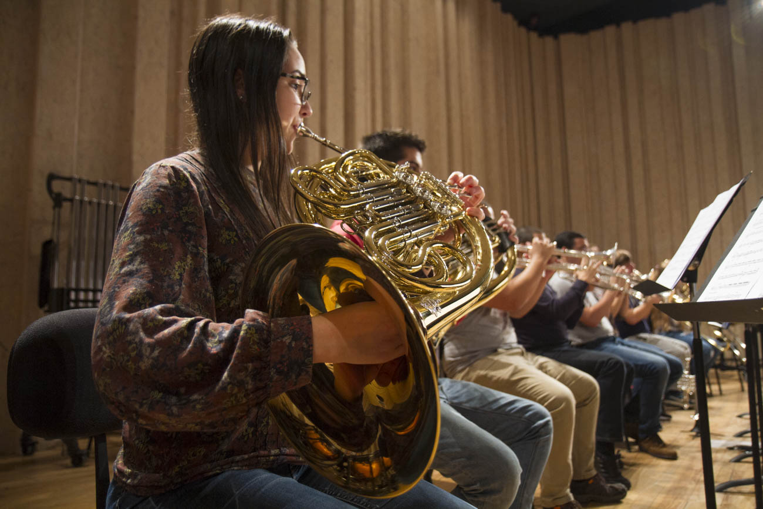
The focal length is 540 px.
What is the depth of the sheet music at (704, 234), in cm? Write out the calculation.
Endpoints: (744, 176), (673, 288)
Physical size ≈ 39.9 cm
Size in the image = √((744 − 673)² + (288 − 176)²) = 133 px
Depth = focal length × physical size ÷ size in the image = 540 × 39.9 ÷ 133 = 162.0 cm
